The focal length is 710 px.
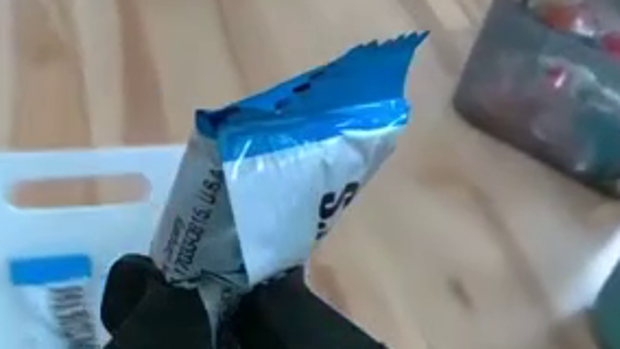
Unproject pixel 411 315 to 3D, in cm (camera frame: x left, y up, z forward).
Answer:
(-4.6, -6.6, 35.2)

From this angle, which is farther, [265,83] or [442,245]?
[265,83]

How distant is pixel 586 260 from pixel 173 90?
0.243 meters

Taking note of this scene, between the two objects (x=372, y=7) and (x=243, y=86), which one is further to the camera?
(x=372, y=7)

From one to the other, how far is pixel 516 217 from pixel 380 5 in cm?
19.8

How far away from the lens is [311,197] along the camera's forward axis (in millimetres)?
96

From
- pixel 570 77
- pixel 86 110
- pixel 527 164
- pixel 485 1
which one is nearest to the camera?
pixel 86 110

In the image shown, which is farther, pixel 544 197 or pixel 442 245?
pixel 544 197

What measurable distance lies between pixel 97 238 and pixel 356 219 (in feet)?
0.485

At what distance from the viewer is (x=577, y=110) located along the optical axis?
1.401 feet

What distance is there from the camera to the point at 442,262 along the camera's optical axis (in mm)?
380

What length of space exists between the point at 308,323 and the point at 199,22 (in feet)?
1.345

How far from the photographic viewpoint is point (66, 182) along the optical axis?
275 millimetres

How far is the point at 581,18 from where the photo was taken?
1.790 ft

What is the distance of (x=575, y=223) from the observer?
428mm

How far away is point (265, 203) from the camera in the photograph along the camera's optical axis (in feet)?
0.304

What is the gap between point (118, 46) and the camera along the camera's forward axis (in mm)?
432

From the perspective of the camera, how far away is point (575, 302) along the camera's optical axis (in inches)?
15.22

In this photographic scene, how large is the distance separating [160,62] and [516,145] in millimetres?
221

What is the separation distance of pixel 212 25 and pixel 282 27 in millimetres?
49

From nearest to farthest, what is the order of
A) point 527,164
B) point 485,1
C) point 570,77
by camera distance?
1. point 570,77
2. point 527,164
3. point 485,1

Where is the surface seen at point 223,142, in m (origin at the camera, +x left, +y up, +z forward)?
(0.011, 0.004, 0.089)

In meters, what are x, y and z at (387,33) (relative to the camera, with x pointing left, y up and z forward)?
(-0.051, 0.098, 0.514)
